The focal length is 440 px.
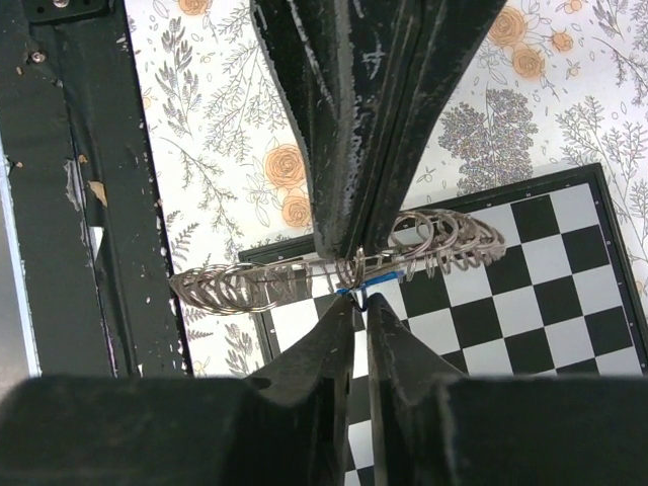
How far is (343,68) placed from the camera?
0.09 m

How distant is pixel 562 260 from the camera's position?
0.35 metres

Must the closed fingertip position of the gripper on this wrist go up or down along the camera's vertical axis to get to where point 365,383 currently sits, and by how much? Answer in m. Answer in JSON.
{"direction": "down", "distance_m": 0.093}

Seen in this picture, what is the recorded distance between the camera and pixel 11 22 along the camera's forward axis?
1.347ft

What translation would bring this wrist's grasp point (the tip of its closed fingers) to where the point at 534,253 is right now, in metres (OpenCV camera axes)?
(0.163, -0.011, 0.203)

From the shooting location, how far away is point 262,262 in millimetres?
366

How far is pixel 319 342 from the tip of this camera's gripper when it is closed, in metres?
0.05

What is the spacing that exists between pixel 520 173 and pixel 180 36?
32.9 centimetres

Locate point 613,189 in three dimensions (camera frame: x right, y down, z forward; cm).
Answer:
(26.1, -4.8, 37.3)

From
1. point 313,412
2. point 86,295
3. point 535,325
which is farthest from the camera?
point 86,295

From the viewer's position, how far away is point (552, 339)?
1.134 ft

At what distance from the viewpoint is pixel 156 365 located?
0.38 m

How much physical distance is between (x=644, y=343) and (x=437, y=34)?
374 millimetres

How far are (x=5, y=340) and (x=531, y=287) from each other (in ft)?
1.46

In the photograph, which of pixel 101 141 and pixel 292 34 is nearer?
pixel 292 34

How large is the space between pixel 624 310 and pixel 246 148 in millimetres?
352

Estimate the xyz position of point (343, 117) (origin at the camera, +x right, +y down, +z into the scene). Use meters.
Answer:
(0.005, -0.028, 0.098)

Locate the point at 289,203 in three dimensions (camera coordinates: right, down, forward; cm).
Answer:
(-2.9, -3.5, 38.8)

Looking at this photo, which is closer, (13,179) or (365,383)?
(365,383)

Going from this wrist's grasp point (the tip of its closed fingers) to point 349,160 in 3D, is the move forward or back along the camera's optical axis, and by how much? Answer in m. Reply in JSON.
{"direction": "back", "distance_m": 0.049}

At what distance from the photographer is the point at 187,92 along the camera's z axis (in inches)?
15.76

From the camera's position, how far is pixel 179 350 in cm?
38.3

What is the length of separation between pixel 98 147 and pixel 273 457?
0.42 metres

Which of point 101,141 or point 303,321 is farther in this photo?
point 101,141

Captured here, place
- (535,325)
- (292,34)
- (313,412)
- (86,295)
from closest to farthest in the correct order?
(313,412)
(292,34)
(535,325)
(86,295)

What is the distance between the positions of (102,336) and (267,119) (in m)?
0.23

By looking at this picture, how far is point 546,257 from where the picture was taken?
1.151ft
